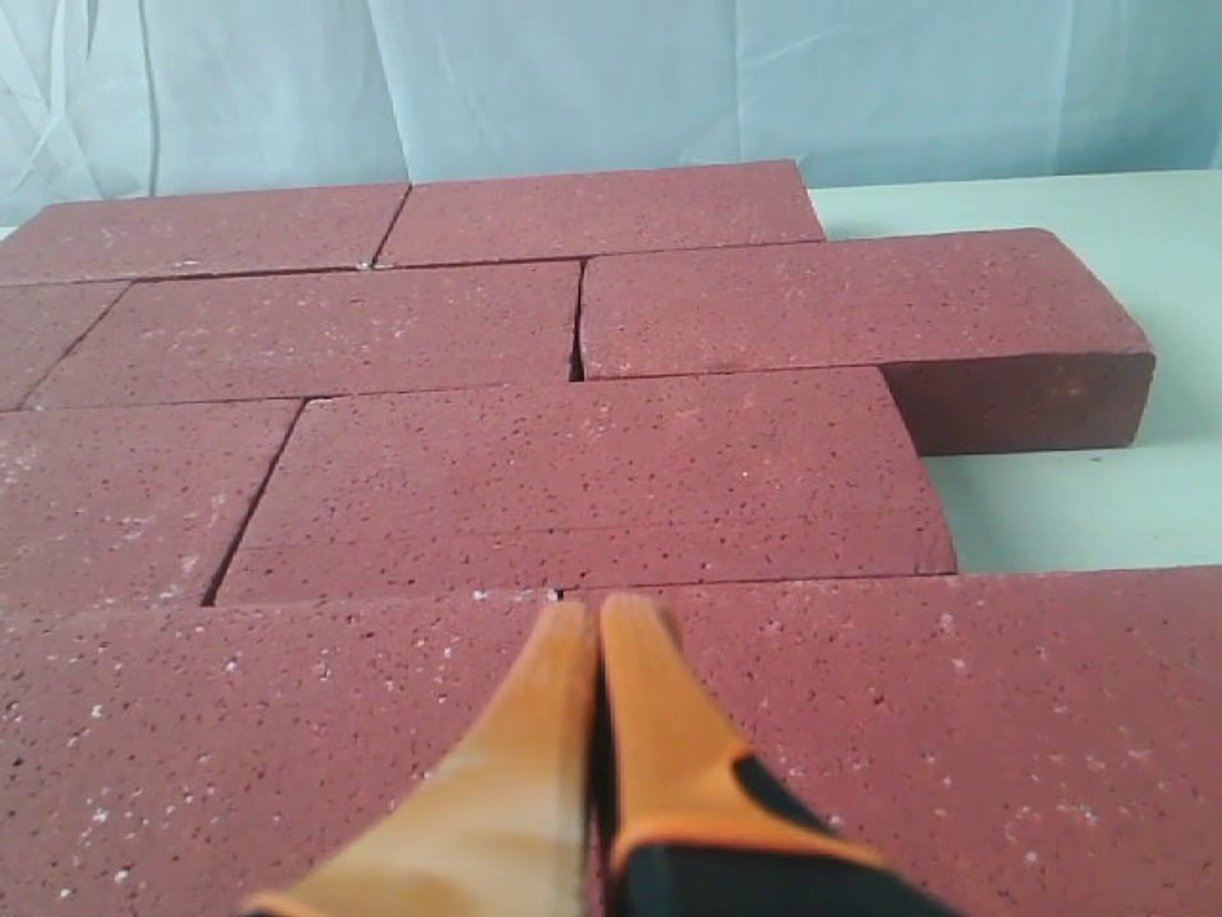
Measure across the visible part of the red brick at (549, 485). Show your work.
Actual size ≈ 23.5 cm
Opposite edges: (264, 497), (922, 470)
Size in the image = √((922 − 264)² + (497 − 470)²) = 659 px
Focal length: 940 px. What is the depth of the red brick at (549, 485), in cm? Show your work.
Distance from the camera = focal length × actual size / size in the image = 940 × 23.5 / 659 = 33.5 cm
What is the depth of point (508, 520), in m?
0.323
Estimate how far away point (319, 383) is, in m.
0.406
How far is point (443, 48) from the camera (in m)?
0.649
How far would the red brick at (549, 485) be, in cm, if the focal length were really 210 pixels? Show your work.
Distance from the camera = focal length × actual size / size in the image = 210 × 23.5 / 659 = 7.5 cm
